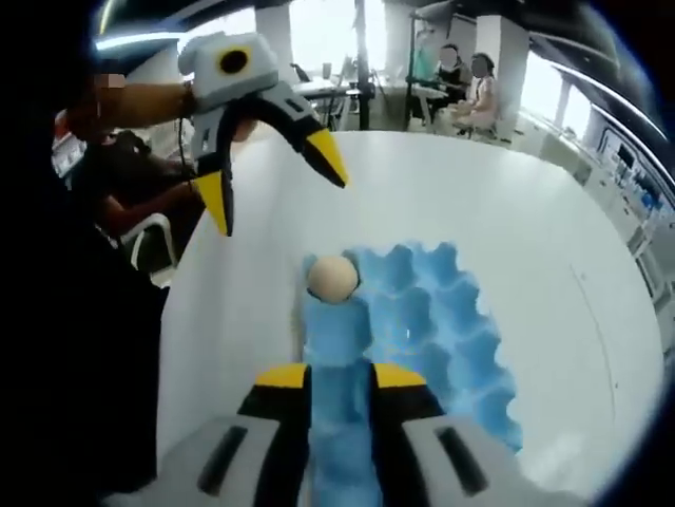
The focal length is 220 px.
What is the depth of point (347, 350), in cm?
14.4
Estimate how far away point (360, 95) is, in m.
0.559
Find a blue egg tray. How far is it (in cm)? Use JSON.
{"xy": [422, 317], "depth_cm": 15.5}
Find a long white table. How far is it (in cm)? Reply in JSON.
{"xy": [506, 211], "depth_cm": 28.2}
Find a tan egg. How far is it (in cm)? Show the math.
Location: (331, 278)
Endpoints: (306, 282), (360, 277)
Apparent size = √((360 - 306)² + (282 - 277)²) = 54 px
True size ≈ 4.2 cm
Depth = focal length × true size / apparent size = 220 × 4.2 / 54 = 17.1 cm
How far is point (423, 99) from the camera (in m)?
1.493
